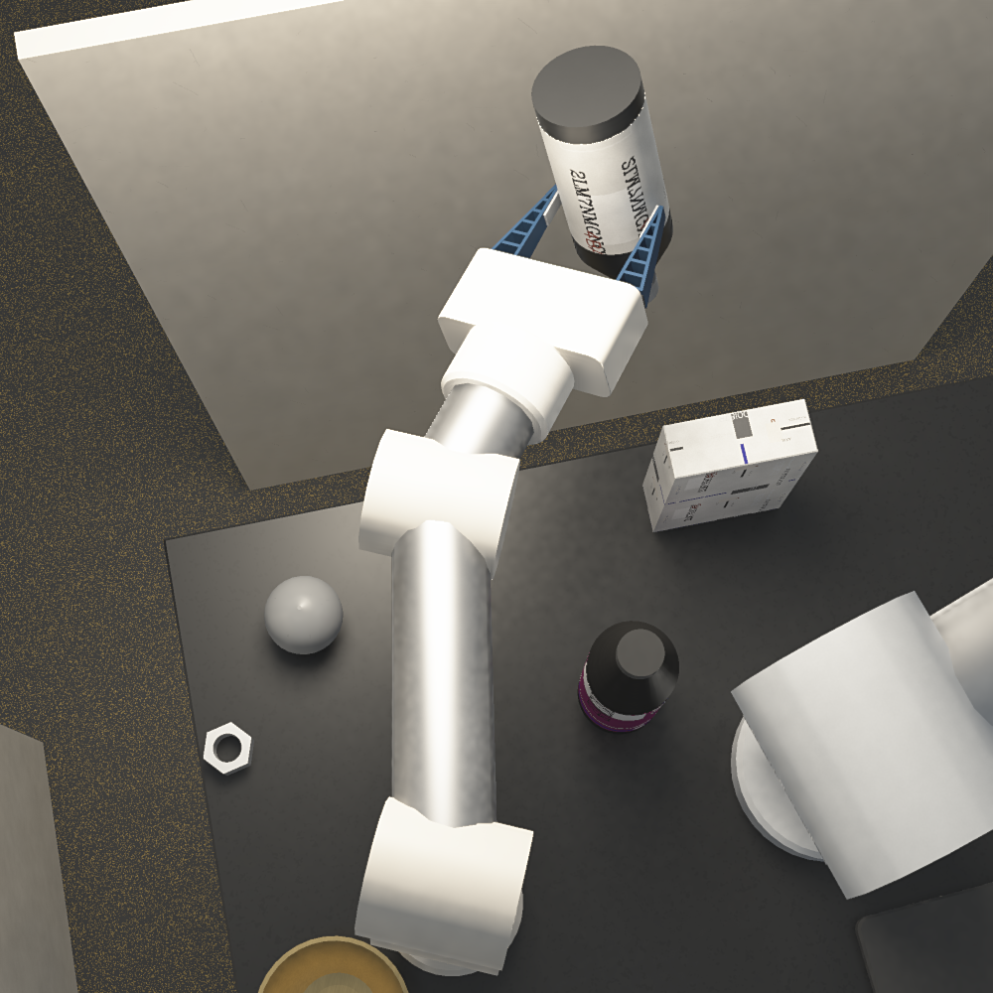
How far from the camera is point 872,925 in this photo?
120.5 centimetres

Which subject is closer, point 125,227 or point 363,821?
point 363,821

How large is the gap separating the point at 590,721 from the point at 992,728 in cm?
47.4

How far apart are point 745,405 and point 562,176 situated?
122.7cm

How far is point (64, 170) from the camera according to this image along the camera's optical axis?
7.689 feet

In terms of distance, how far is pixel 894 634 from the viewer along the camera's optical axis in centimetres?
79.7

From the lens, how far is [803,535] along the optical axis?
4.220 feet

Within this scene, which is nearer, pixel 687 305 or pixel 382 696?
pixel 382 696

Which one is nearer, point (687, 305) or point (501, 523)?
point (501, 523)

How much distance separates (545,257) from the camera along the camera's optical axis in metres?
1.660

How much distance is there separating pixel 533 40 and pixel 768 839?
1.974 ft

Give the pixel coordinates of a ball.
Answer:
(303, 615)

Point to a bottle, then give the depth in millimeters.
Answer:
(602, 153), 1043 millimeters

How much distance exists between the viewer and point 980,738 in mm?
791

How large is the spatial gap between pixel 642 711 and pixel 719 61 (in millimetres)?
532

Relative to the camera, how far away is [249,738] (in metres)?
1.230

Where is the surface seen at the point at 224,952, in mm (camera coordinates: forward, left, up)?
(2090, 331, -557)

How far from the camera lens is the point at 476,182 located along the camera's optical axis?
1.461 metres

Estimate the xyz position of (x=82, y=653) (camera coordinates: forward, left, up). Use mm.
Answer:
(2180, 526, -200)
